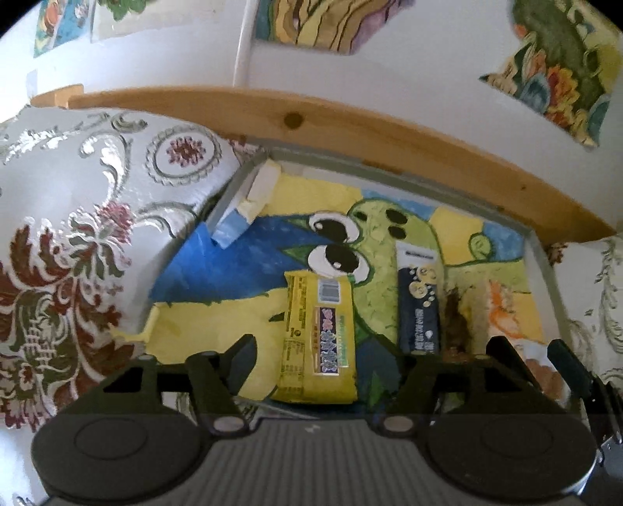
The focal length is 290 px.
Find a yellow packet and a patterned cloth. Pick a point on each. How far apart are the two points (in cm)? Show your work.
Yellow packet: pixel (319, 373), depth ~ 17.6 cm
Patterned cloth: pixel (104, 192), depth ~ 18.0 cm
Gap across the image ~ 21.3 cm
Depth gap = 18.0 - 17.6 = 0.4 cm
Distance = sqrt(gap across the image**2 + depth gap**2) = sqrt(21.3**2 + 0.4**2) = 21.3 cm
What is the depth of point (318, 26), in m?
0.255
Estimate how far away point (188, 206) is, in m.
0.215
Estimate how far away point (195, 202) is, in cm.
22.0
